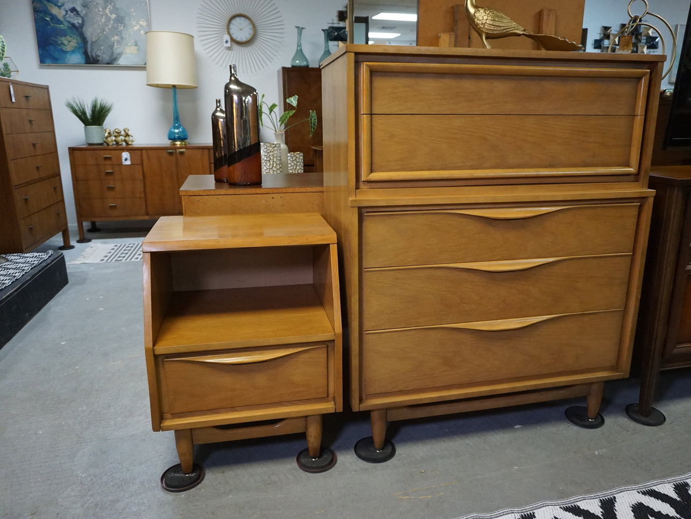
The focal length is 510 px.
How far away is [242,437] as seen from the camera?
141cm

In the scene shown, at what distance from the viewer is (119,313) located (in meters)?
2.57

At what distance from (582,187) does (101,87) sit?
13.4ft

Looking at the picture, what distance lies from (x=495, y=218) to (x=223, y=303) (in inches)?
32.4

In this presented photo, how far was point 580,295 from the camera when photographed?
57.2 inches

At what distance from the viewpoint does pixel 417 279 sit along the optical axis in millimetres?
1334

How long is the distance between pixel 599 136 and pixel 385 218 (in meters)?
0.64

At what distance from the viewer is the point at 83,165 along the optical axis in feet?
13.2

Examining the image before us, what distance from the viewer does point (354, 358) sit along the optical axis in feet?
4.43

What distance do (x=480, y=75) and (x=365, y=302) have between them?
0.63 metres

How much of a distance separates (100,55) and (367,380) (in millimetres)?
3981

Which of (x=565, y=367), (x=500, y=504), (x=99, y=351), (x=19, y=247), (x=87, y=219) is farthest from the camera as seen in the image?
(x=87, y=219)

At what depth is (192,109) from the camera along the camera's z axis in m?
4.43

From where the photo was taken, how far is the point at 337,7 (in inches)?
173

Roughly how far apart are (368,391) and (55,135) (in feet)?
12.0

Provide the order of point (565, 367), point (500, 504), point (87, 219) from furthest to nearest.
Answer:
point (87, 219) → point (565, 367) → point (500, 504)

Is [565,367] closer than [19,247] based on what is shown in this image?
Yes

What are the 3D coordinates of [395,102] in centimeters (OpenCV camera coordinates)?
(12, -38, 124)

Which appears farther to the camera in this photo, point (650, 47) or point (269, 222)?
point (650, 47)

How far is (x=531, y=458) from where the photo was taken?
1450 millimetres

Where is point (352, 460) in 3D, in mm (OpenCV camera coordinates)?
(20, 571, 1461)

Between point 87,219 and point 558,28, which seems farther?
point 87,219

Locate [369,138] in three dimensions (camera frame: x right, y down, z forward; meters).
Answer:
(0.06, -0.29, 1.24)
